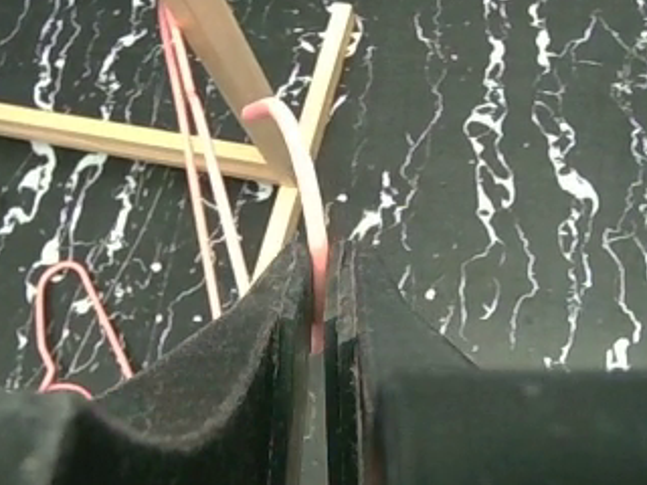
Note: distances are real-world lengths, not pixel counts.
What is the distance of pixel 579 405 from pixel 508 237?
0.500m

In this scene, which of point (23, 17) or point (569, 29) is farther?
point (23, 17)

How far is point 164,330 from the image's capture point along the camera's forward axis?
545mm

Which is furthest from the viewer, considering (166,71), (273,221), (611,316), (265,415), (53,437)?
(166,71)

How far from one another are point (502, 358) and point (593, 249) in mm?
93

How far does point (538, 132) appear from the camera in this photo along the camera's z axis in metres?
0.538

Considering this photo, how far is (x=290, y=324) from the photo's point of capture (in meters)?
0.113

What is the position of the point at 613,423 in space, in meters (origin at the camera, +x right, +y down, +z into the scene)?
(0.012, 0.008, 0.033)

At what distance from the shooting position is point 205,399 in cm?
7.7

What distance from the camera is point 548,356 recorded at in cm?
49.5

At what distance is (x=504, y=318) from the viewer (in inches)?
19.95

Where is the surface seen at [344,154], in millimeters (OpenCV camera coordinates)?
(16, -63, 559)

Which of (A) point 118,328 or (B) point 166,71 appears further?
(B) point 166,71

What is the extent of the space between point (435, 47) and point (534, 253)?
170 mm

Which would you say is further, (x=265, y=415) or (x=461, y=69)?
(x=461, y=69)

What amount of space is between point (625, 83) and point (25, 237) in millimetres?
440

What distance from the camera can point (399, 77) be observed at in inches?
22.44

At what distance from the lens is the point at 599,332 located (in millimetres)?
494

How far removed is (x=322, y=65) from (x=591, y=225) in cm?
21.6

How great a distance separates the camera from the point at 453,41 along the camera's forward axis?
0.570m

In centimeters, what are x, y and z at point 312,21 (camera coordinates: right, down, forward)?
(-0.8, -16.9, 59.7)

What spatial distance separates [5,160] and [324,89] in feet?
0.820

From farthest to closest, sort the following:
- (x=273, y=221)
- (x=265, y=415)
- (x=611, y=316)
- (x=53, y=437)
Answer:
(x=273, y=221) → (x=611, y=316) → (x=265, y=415) → (x=53, y=437)
